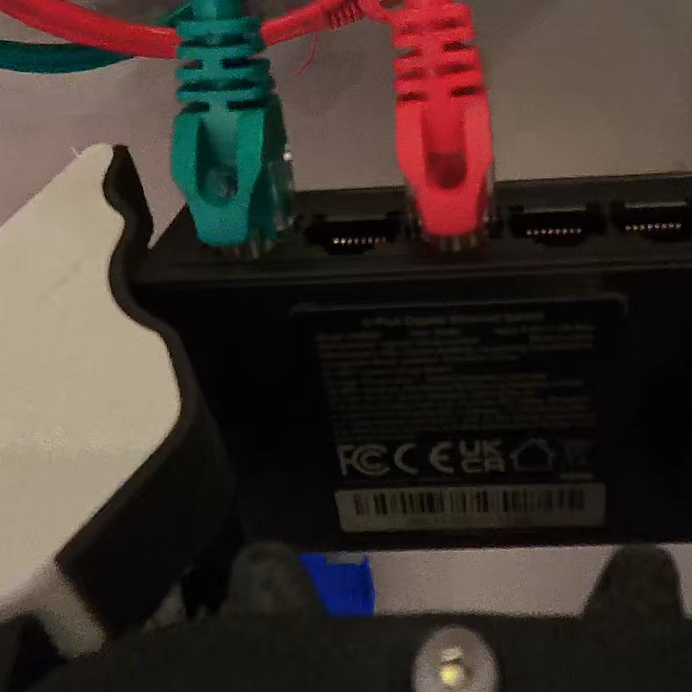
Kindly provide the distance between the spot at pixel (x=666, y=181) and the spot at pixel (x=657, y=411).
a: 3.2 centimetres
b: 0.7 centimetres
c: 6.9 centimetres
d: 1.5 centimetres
a
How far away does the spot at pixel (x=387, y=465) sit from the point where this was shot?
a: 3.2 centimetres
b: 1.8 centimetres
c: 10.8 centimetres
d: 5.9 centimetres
c
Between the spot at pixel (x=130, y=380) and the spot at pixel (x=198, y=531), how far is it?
1.7 centimetres.
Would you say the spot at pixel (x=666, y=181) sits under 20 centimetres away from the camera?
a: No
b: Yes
b
